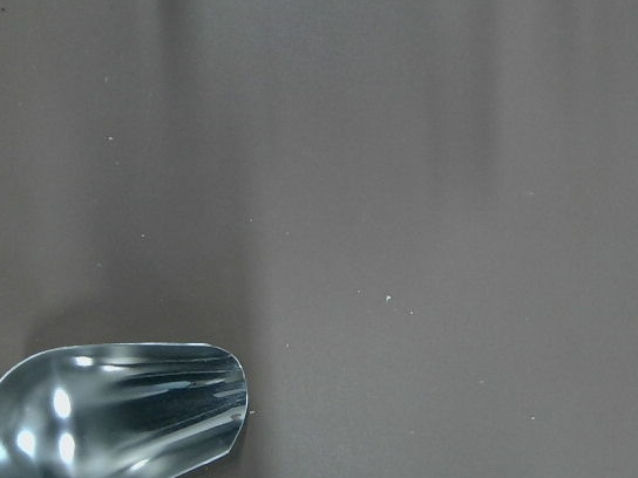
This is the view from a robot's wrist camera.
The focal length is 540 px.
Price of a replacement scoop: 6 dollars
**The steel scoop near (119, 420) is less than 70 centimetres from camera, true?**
Yep

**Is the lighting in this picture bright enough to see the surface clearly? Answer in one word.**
Yes

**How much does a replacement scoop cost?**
A replacement scoop costs 6 dollars.

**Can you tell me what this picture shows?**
A shiny, scoop-like metal object pokes in at the lower left over a plain, dull surface scattered with tiny pale specks.

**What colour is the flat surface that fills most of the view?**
The surface is a brownish grey.

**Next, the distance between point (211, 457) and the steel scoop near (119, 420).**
~6.2 centimetres

